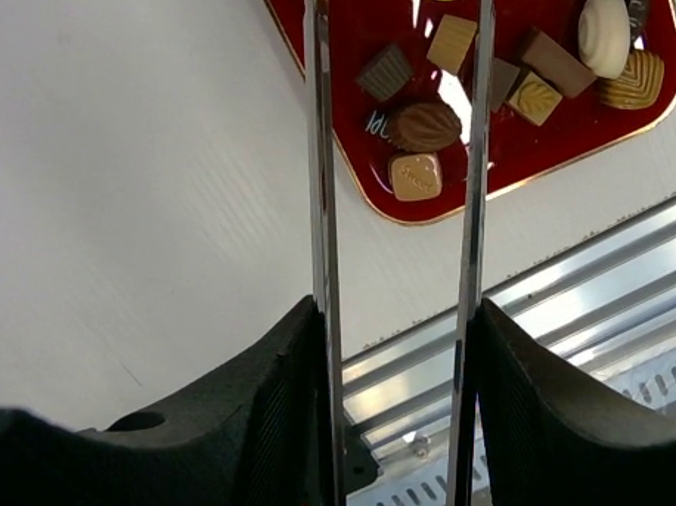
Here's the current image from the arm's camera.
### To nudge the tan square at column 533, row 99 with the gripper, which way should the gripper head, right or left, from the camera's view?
right

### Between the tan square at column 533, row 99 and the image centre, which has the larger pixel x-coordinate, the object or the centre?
the object

